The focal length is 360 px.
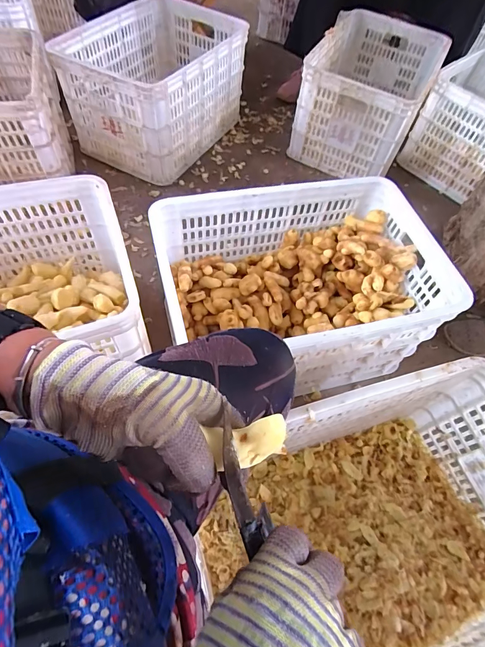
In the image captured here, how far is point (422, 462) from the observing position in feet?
2.325

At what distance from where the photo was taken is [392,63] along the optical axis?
136.5 cm

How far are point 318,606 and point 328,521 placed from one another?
49.0cm

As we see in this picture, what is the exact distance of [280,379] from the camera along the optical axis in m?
0.412

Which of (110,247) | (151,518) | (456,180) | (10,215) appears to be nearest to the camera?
(151,518)

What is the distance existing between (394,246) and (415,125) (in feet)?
2.308

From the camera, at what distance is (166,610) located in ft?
0.824

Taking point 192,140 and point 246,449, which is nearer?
point 246,449

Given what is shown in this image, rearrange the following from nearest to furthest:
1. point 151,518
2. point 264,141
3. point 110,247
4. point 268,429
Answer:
1. point 268,429
2. point 151,518
3. point 110,247
4. point 264,141

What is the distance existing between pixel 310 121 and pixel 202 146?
35.4cm

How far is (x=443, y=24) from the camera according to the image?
1.227 metres

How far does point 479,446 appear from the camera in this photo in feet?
2.000

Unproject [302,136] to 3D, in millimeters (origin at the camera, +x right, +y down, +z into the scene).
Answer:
(197, -616, 1206)

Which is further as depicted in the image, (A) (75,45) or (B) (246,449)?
(A) (75,45)

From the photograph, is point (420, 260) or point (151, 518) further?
point (420, 260)

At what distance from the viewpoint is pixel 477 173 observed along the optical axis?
1.137 metres

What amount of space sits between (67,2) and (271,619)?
1.754m

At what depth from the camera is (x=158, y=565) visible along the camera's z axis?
26.7cm

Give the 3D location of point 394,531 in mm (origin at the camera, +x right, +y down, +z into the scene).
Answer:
(255, 351, 597)

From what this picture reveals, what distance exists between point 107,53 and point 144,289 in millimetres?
745

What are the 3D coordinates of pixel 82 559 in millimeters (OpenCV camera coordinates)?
(-95, 140, 211)

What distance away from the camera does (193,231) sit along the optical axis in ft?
2.532

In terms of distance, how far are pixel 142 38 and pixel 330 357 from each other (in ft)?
4.042
